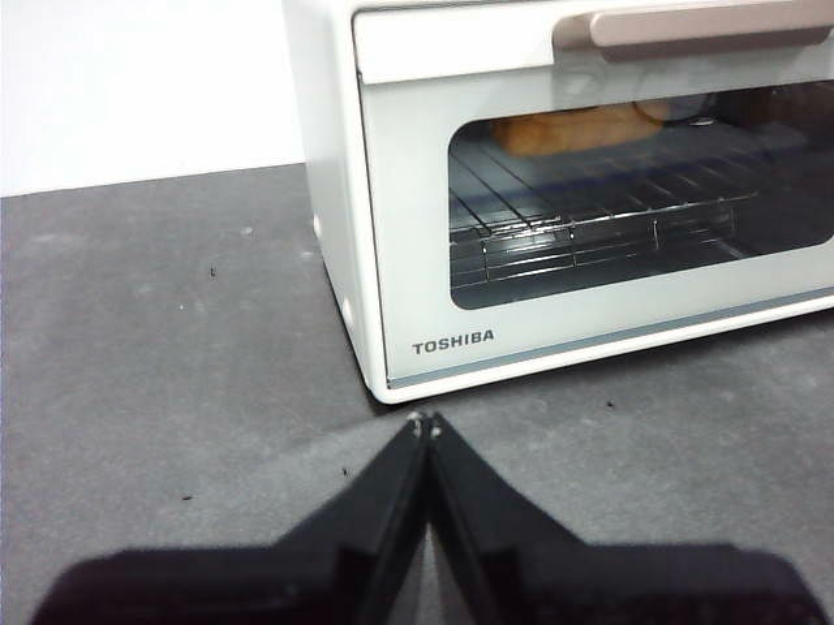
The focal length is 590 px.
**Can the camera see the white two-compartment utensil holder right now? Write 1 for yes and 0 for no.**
0

**would 60 mm of forward travel leave the gripper short of the cream oven at pixel x=392, y=195
Write 1 for yes and 0 for no. Write absent for anything that's not in the picture.**
1

